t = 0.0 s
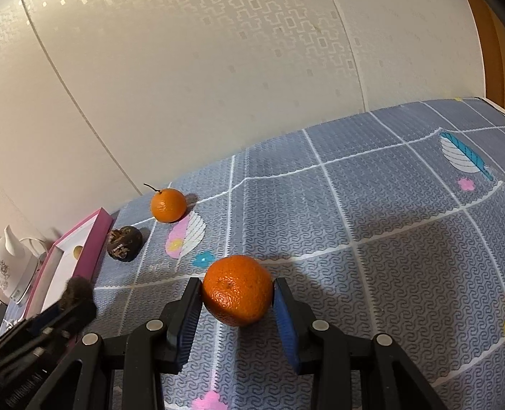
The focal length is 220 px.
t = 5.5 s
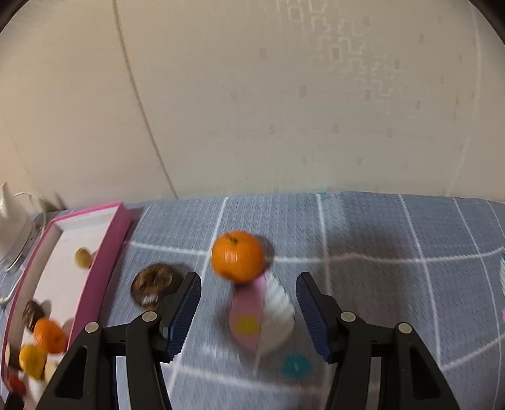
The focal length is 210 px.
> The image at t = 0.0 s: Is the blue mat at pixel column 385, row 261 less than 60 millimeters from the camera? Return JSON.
{"result": false}
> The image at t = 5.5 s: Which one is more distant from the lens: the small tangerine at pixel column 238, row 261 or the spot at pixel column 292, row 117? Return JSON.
{"result": "spot at pixel column 292, row 117"}
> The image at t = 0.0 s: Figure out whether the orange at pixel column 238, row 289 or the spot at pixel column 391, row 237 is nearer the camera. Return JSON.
{"result": "orange at pixel column 238, row 289"}
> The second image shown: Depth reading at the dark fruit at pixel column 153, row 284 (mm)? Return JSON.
{"result_mm": 136}
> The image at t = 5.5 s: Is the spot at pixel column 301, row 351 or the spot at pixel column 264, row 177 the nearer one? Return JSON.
{"result": "spot at pixel column 301, row 351"}
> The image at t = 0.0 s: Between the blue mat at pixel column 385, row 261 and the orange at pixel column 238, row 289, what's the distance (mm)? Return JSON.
{"result_mm": 95}
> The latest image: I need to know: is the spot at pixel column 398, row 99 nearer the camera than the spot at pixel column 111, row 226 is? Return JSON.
{"result": true}
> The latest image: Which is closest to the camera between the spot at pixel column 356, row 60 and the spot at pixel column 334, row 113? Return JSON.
{"result": "spot at pixel column 356, row 60"}
